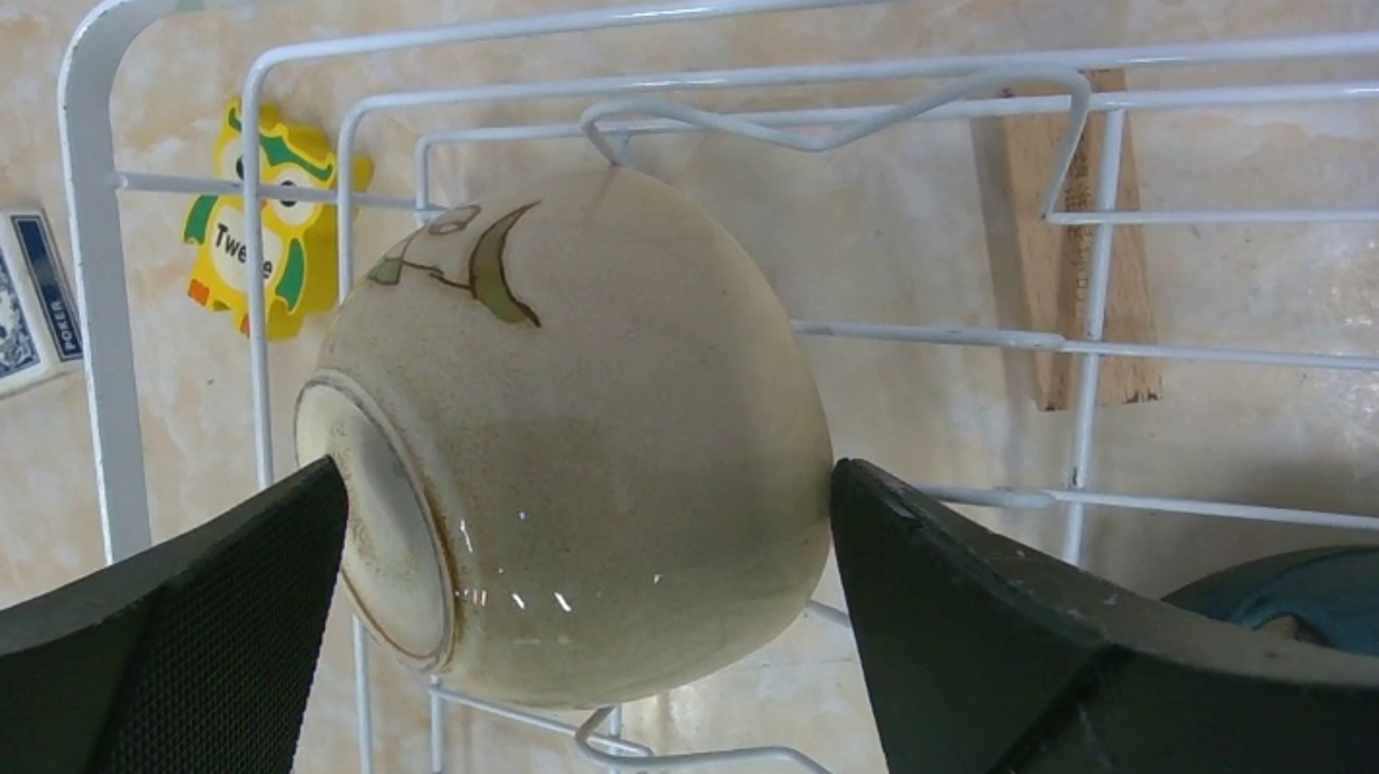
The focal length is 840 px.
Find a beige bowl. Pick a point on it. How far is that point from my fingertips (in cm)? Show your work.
Where the fingertips would meet: at (589, 482), depth ≈ 14.9 cm
Beige bowl: at (560, 413), depth ≈ 12.5 cm
Forward = object depth - fingertip depth = 12.5 - 14.9 = -2.4 cm
Right of the fingertips ≈ -0.4 cm
Down from the fingertips ≈ -1.3 cm
Distance = √(forward² + right² + down²) = √((-2.4)² + (-0.4)² + (-1.3)²) = 2.8 cm
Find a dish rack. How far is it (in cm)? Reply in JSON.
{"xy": [628, 117], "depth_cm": 23.3}
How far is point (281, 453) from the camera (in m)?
0.30
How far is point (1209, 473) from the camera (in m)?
0.19
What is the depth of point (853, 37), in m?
0.21
